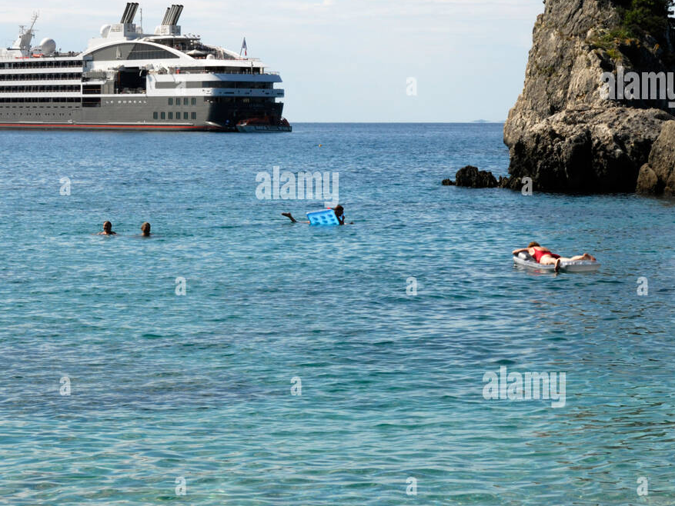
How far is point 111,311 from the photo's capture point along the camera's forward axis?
2373 centimetres

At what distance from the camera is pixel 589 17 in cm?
7706

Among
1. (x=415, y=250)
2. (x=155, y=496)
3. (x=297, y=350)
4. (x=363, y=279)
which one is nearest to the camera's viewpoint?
(x=155, y=496)

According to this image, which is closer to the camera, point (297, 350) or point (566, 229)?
point (297, 350)

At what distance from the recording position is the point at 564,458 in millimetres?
13401

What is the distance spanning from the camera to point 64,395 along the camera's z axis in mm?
15894

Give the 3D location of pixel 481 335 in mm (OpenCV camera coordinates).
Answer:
(3166, 1819, 21082)

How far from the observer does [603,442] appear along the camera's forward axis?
14141 millimetres

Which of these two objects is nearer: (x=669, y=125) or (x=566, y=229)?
(x=566, y=229)

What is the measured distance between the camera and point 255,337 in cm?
2090

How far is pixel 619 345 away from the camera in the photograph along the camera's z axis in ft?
67.5

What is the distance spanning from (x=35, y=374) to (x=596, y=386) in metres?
10.2

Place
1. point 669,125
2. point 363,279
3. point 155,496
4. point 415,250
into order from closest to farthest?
point 155,496
point 363,279
point 415,250
point 669,125

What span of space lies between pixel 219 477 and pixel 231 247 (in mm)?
24680

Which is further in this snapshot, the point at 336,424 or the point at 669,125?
the point at 669,125

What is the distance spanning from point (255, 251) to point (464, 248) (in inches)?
313

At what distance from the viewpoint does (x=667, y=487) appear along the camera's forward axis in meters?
12.4

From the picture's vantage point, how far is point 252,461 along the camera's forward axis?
513 inches

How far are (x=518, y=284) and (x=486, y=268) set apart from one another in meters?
3.23

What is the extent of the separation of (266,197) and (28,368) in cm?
4255

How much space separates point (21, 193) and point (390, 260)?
116 ft

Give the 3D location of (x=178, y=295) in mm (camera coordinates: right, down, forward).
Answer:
(-4417, 1191, 26246)

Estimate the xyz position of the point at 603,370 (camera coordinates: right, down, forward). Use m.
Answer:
(5.08, 2.24, 18.44)
